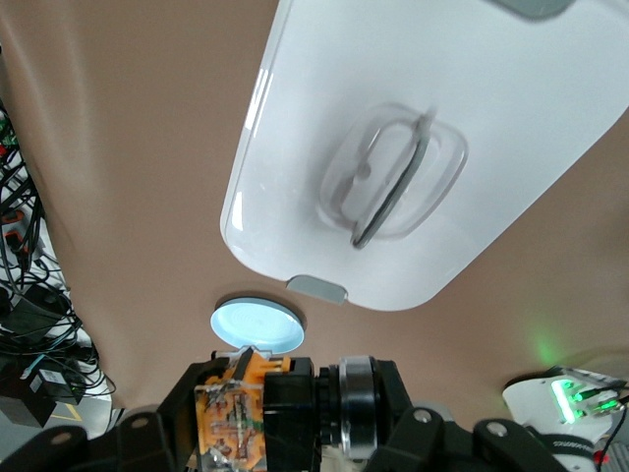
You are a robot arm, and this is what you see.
1. i need the depth for the box near (x=324, y=79)
(in inches)
10.0 inches from the camera.
2. Give the depth of the spot at pixel (x=98, y=267) relative to the camera. (in inches)
It's roughly 26.9 inches from the lens.
3. Depth reading at the spot at pixel (x=538, y=256)? (in inches)
Depth: 22.0 inches.
4. the depth at the spot at pixel (x=583, y=359)? (in inches)
Looks like 29.0 inches.
5. What's the range from the camera to the spot at pixel (x=514, y=111)? (in inches)
I'd say 10.1 inches.
6. How far apart are the spot at pixel (x=396, y=306) and the box near (x=324, y=79) in real space, point to point? (in inches)
The distance is about 10.2 inches.
